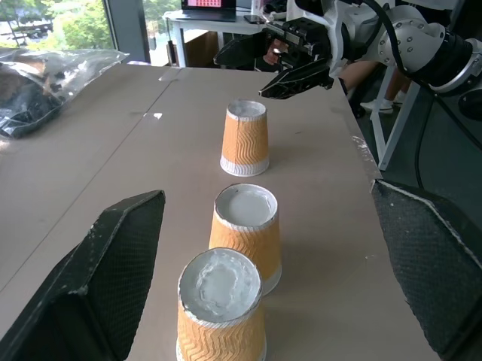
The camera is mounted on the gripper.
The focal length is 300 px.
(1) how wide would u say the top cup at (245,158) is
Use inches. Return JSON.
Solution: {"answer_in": 2.3}
